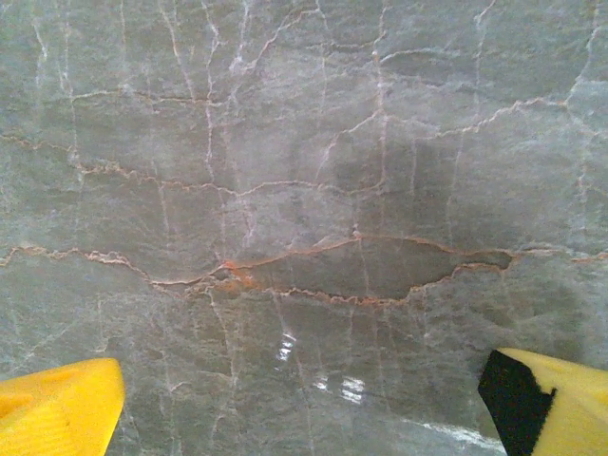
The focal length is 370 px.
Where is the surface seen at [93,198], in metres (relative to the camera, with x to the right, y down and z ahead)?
(-0.062, -0.009, 0.113)

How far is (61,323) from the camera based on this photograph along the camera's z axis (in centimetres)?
12.1

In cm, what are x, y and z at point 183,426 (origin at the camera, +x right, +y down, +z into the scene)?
(-3.6, 6.1, 11.5)

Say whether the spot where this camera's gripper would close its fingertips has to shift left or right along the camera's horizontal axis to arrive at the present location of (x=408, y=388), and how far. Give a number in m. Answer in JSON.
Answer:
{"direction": "right", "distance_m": 0.028}

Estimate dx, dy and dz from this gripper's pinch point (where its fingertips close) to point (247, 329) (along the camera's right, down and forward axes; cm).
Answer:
(-1.6, -0.6, 1.3)

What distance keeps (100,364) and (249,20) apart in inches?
3.64

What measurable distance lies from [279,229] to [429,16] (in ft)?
0.207

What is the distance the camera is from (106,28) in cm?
10.5

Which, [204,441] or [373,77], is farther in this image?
[204,441]

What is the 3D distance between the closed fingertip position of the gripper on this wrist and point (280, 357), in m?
0.013

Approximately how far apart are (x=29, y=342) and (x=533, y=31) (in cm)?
17.0

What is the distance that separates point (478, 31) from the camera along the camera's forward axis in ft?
0.280

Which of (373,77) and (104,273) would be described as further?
(104,273)

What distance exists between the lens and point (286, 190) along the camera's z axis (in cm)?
9.9

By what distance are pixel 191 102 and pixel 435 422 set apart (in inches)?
4.26

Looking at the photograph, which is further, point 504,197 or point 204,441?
point 204,441

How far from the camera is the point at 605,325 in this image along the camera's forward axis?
0.087 meters

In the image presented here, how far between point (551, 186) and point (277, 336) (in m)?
0.078

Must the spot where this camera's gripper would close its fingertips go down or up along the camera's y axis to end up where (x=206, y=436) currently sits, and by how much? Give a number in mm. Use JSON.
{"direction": "down", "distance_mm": 29}

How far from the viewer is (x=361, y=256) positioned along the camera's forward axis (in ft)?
0.318

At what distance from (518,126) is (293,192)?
0.183 feet

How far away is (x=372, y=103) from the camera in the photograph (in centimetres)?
9.2

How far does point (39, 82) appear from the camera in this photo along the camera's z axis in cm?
11.2

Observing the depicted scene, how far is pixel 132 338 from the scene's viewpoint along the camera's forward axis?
4.54 inches

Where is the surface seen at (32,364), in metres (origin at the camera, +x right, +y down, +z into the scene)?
(-0.090, 0.046, 0.125)
